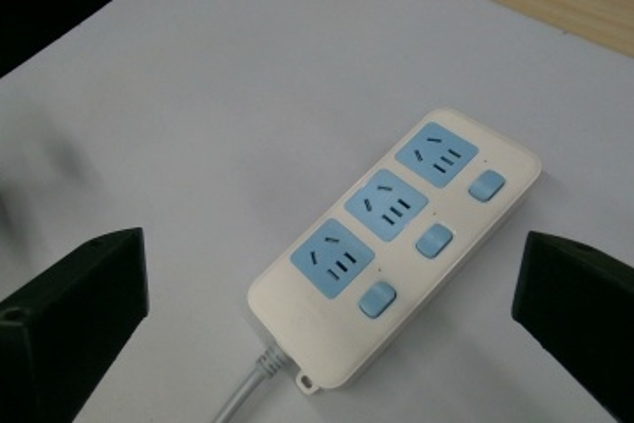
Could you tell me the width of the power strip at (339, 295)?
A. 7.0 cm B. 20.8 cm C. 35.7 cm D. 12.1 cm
A. 7.0 cm
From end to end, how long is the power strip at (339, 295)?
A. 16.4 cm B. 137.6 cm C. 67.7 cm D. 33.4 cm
A. 16.4 cm
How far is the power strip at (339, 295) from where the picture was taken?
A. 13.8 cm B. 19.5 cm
B. 19.5 cm
